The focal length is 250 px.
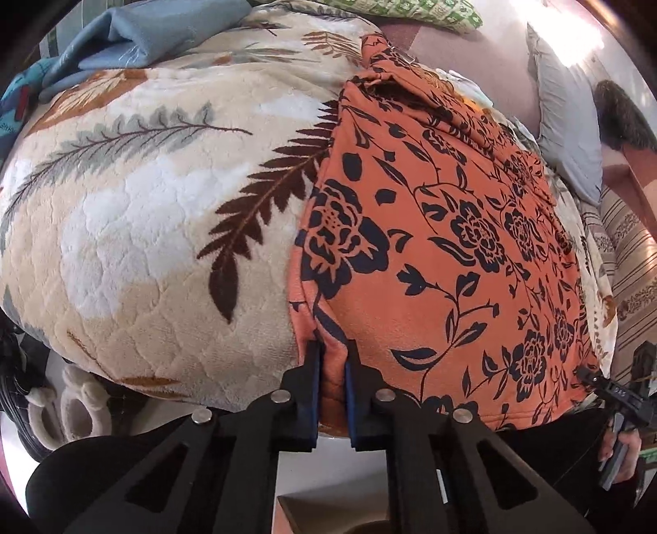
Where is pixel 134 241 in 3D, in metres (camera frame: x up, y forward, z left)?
(0.023, 0.109, 0.108)

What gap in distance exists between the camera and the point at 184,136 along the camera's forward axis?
0.134 meters

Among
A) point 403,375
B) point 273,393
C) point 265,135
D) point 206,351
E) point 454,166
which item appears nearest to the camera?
point 273,393

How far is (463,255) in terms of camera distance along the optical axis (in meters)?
0.172

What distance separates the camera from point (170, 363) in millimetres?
107

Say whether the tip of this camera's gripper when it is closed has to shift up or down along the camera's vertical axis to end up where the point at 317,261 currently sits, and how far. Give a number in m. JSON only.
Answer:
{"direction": "up", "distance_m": 0.045}

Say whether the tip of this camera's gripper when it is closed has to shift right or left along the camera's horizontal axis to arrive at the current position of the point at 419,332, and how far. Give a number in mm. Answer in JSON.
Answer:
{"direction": "right", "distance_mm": 55}

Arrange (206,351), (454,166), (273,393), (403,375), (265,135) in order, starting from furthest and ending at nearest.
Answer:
1. (454,166)
2. (265,135)
3. (403,375)
4. (206,351)
5. (273,393)

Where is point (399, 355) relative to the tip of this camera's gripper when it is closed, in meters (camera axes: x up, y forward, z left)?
(-0.007, 0.005, -0.041)

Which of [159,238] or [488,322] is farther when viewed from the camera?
[488,322]

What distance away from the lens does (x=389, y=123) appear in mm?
188

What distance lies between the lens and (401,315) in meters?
0.141

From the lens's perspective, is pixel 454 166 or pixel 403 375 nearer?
pixel 403 375

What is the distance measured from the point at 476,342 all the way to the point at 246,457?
0.166m

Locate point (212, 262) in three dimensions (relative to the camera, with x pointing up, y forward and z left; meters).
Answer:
(0.010, 0.121, 0.059)

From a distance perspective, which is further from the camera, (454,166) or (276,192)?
(454,166)

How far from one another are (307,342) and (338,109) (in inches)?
7.61

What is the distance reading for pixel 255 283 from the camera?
0.125 metres

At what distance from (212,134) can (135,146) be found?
6.1 centimetres

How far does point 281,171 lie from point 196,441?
0.151m

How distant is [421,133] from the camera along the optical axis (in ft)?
0.666

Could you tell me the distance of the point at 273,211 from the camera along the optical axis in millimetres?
139

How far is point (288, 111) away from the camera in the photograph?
0.556 feet

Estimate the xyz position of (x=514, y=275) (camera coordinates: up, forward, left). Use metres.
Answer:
(0.007, 0.192, -0.178)

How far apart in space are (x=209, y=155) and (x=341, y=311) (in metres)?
0.129

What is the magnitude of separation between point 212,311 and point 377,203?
119 mm

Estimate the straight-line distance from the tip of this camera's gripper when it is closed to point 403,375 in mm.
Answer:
48
